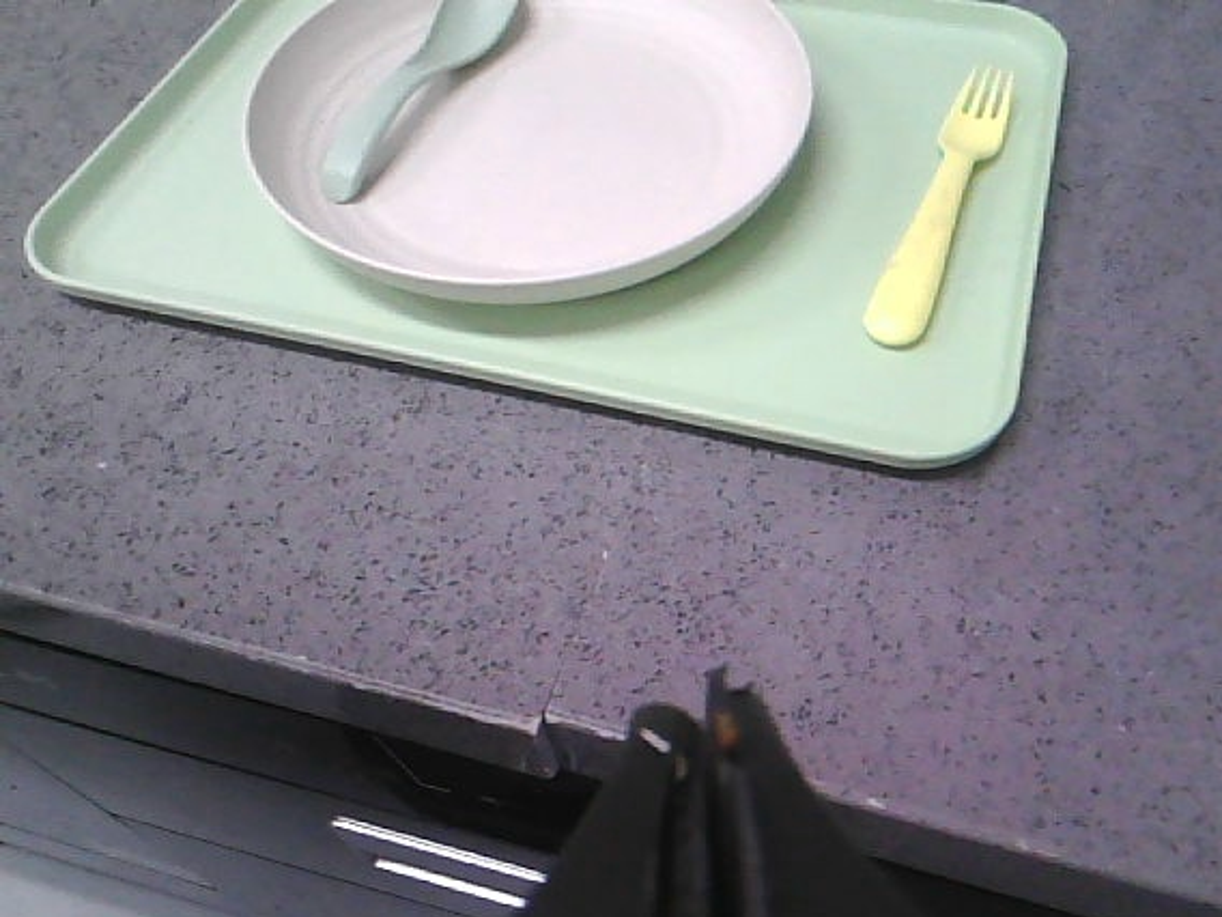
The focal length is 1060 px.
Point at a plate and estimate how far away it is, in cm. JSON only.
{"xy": [562, 171], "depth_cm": 43.4}
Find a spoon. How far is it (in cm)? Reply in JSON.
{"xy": [461, 37], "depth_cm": 47.1}
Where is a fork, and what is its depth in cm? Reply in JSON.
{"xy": [977, 119], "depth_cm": 44.3}
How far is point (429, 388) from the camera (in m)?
0.376
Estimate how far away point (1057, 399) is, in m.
0.364
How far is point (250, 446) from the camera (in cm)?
36.3
